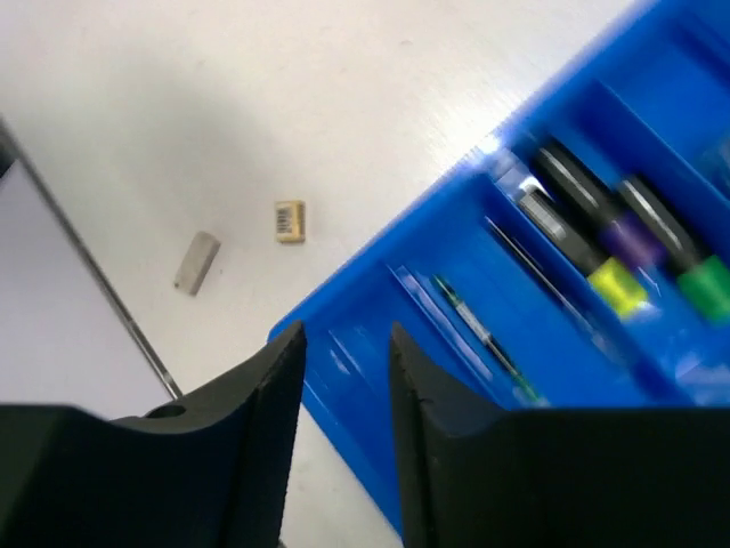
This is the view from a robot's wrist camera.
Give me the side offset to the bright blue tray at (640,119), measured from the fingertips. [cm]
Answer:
My estimate is 16.1 cm to the right.
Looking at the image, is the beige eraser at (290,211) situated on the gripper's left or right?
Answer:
It's left for the beige eraser at (290,211).
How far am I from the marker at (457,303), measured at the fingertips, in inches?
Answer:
approx 7.4 in
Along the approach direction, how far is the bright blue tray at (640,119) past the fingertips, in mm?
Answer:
Something like 149 mm.
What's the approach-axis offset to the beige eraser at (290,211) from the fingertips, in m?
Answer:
0.189 m forward.
